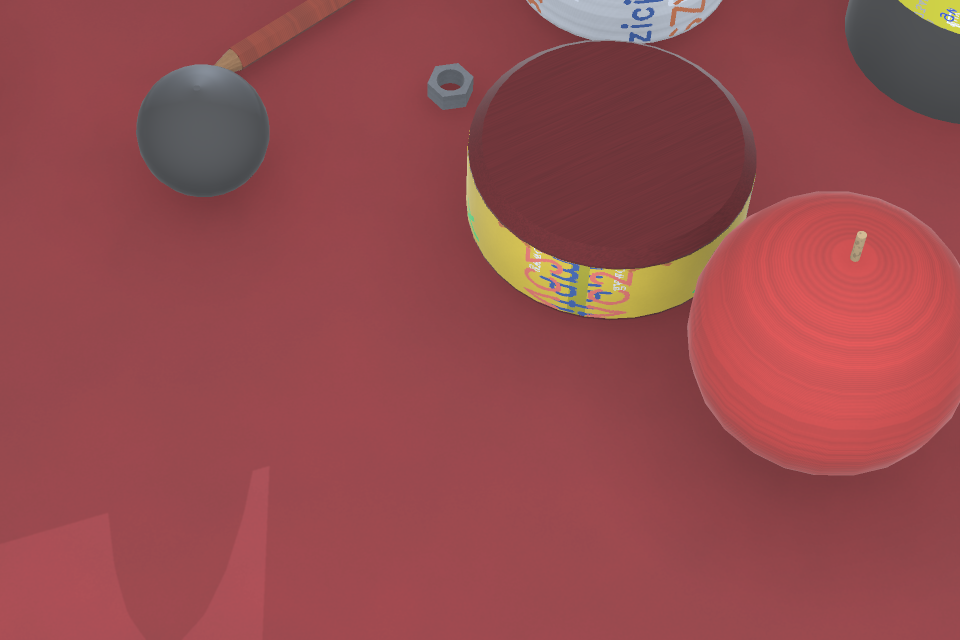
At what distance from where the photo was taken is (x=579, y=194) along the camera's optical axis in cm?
56.7

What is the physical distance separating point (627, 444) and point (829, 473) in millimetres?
61

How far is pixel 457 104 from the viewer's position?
2.055 ft

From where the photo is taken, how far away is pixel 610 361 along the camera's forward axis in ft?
1.894

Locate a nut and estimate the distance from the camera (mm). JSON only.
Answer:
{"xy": [446, 77], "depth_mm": 631}

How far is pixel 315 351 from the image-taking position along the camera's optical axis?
577 millimetres

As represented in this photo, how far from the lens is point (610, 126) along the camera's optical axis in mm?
581

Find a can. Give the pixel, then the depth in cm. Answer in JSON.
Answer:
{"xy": [607, 177], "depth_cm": 57.0}

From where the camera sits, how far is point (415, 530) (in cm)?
54.5

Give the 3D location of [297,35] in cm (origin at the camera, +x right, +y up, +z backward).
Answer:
(-5.9, 9.2, -64.1)

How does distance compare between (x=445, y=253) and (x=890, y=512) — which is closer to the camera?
(x=890, y=512)

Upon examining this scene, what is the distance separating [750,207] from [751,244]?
0.088 meters

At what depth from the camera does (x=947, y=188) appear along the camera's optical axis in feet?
2.017

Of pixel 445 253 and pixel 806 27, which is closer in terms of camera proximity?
pixel 445 253

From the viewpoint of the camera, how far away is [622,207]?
1.852 ft

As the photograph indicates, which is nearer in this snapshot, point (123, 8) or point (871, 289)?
point (871, 289)

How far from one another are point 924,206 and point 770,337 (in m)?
0.126

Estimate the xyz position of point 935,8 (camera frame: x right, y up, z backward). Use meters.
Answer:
(0.137, 0.094, -0.594)

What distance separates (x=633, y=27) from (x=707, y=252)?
100 mm
